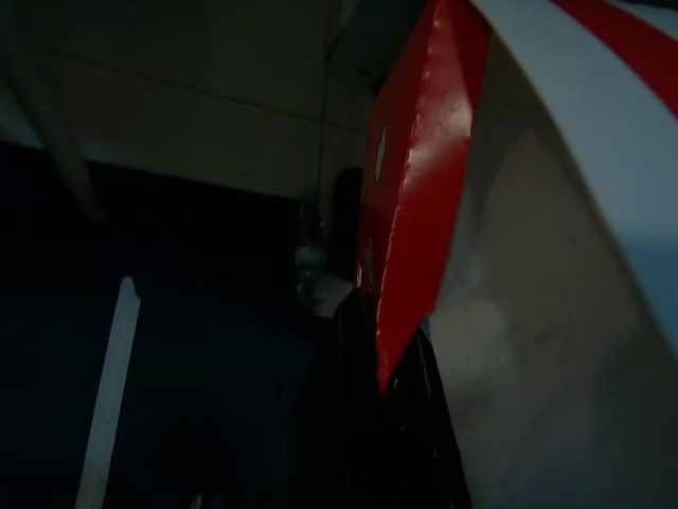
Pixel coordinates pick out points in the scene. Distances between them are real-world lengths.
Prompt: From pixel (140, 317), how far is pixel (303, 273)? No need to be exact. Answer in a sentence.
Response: Going straight from pixel (140, 317) to pixel (303, 273) covers 0.25 m.

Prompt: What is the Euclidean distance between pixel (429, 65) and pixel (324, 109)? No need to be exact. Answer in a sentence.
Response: In the real scene, pixel (429, 65) and pixel (324, 109) are separated by 0.78 m, point to point.

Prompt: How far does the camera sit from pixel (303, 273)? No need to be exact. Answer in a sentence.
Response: The distance from the camera to pixel (303, 273) is 0.70 m.

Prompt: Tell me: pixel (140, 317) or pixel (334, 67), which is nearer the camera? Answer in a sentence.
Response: Of pixel (140, 317) and pixel (334, 67), the one in front from the camera's view is pixel (140, 317).

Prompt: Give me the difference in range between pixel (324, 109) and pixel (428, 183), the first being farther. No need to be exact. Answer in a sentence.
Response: Pixel (324, 109) is more remote from the camera than pixel (428, 183) by 0.74 m.

